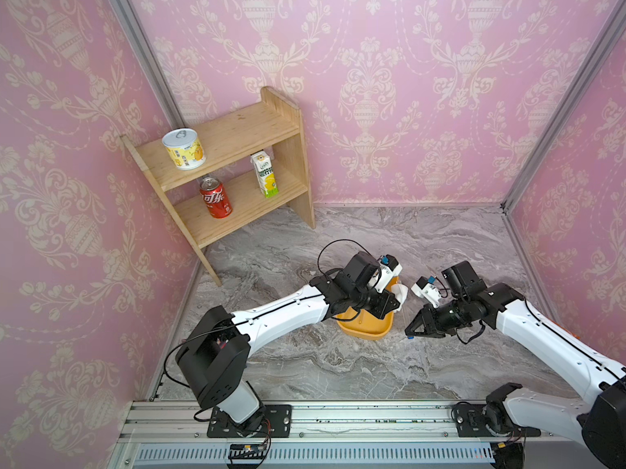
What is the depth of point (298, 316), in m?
0.534
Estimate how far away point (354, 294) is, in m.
0.673
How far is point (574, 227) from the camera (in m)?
0.930
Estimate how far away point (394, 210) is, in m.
1.217
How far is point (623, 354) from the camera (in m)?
0.758
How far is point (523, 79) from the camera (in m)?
0.873
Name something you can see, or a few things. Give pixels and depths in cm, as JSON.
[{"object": "wooden two-tier shelf", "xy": [169, 157], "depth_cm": 69.6}, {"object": "red cola can", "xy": [218, 202], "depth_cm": 84.7}, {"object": "green white juice carton", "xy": [261, 162], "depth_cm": 86.5}, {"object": "yellow white tin can", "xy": [185, 147], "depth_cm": 67.3}, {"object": "aluminium front rail", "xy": [416, 435], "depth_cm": 74.5}]
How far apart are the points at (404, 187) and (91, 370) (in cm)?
106.6
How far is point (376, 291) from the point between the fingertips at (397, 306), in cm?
11.2
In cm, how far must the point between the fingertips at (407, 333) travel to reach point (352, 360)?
19.5
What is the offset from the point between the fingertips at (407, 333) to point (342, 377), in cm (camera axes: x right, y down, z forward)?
-16.5, 14.1, 6.2
